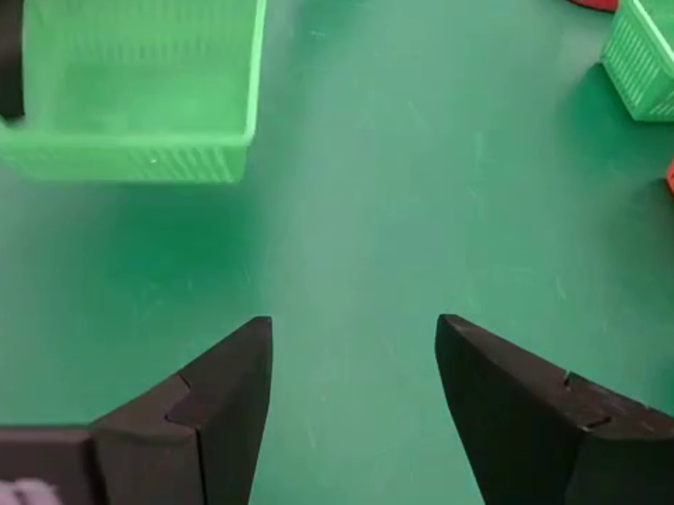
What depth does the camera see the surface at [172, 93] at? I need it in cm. Approximately 31.4 centimetres.
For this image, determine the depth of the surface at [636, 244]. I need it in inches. The camera is 13.2 inches from the surface at [636, 244].
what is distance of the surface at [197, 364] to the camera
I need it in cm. About 7.6 centimetres from the camera.
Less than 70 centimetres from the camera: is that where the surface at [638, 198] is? yep
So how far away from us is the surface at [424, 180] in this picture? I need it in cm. It's roughly 35.0 centimetres from the lens.
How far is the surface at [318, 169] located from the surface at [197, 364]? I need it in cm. It comes to 28.3 centimetres.
